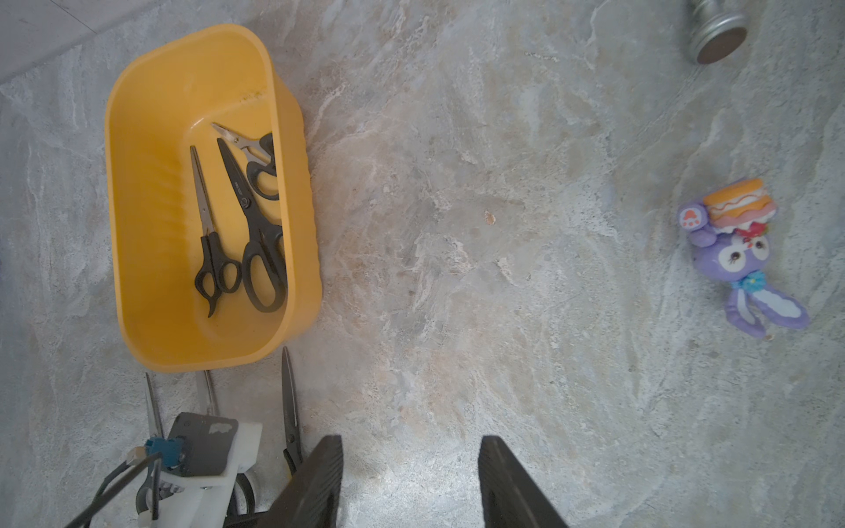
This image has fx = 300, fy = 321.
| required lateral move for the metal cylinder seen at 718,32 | right |
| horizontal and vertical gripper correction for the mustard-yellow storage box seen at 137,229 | 24.6 cm to the left and 0.8 cm up |
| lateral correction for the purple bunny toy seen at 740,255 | right |
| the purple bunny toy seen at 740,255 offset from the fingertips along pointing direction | 11.1 cm |
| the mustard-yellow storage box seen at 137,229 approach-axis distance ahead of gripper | 19.2 cm |
